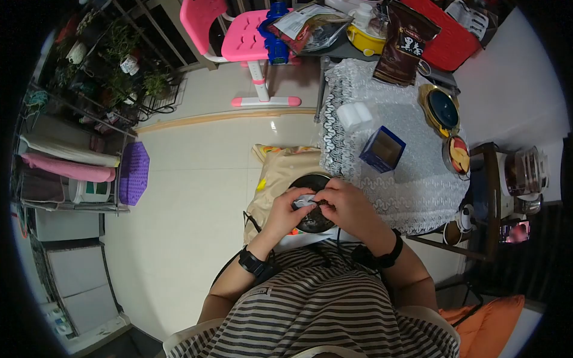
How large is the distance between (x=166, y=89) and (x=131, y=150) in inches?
23.50

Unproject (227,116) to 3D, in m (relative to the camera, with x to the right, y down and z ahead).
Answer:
(-0.347, -0.368, 1.014)

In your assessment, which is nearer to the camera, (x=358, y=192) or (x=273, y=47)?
(x=358, y=192)

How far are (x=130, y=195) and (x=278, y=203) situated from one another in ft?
4.571

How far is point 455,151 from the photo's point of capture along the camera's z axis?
38.6 centimetres

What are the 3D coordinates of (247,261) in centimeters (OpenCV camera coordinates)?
(-8.0, 16.7, 34.5)

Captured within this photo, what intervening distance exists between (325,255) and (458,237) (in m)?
0.721

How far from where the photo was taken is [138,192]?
106.8 centimetres

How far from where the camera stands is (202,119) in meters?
1.022

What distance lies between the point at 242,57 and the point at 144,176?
110.6 cm

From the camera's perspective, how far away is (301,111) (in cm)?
101.9

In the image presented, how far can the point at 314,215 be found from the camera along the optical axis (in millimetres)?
471

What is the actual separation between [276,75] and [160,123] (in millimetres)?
872

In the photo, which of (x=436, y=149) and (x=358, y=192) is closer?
(x=358, y=192)

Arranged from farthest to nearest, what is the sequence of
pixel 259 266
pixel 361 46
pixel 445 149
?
pixel 361 46 > pixel 445 149 > pixel 259 266

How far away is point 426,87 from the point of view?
449 millimetres

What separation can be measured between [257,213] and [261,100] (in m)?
0.693

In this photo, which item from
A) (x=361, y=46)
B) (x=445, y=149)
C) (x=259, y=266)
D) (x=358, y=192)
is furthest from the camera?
(x=361, y=46)

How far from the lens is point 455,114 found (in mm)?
425

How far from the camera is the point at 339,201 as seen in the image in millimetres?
299

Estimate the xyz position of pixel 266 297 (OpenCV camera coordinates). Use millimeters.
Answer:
(-31, 174, 233)

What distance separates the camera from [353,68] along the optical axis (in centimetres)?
47.4
